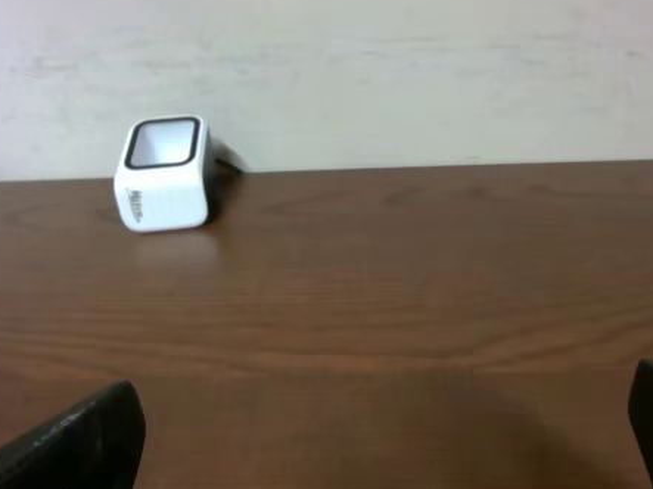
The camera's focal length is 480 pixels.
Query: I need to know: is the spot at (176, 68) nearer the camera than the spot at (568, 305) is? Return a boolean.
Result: false
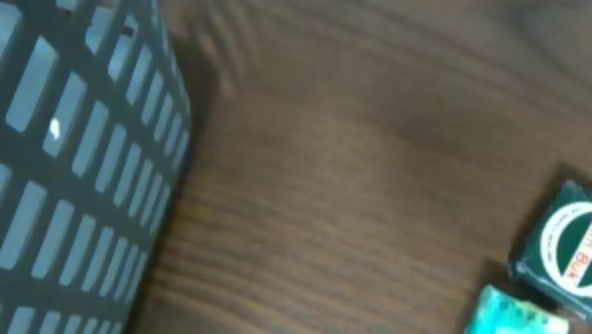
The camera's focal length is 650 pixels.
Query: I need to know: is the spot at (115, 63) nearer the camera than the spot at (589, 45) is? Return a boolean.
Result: true
